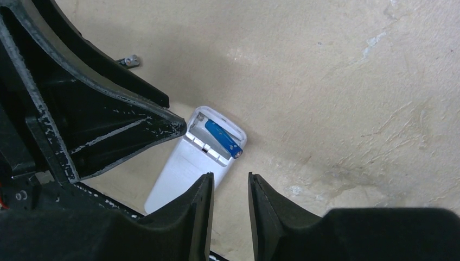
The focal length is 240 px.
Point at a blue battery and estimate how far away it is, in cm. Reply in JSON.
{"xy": [215, 129], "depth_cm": 20.4}
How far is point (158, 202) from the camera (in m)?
0.239
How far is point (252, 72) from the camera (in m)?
0.201
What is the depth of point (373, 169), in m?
0.186
